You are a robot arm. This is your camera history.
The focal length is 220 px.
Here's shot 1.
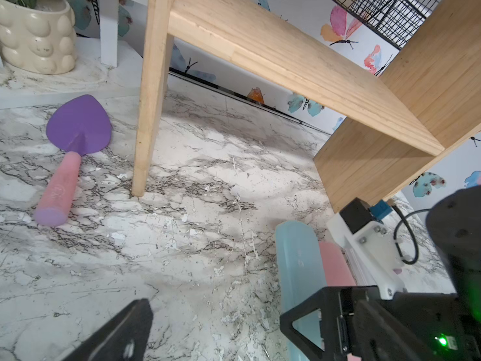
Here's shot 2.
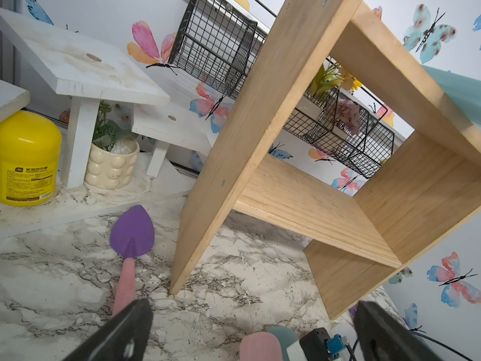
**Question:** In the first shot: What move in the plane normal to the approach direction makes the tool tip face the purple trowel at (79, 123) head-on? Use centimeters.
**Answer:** left 24.5 cm; up 2.4 cm

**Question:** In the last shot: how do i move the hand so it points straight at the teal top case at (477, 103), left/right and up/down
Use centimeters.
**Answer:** right 22.3 cm; up 6.0 cm

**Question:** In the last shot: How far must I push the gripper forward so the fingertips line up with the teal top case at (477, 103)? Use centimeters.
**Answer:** 16.5 cm

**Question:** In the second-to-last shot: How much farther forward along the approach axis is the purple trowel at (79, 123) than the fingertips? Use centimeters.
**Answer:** 25.2 cm

